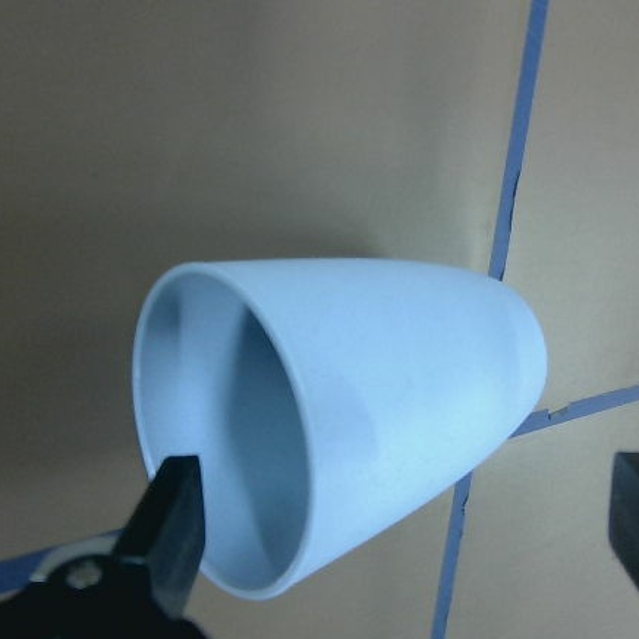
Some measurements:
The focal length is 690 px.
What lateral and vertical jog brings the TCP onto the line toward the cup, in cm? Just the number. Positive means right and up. -0.7, 2.1
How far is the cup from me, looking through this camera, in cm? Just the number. 14.7
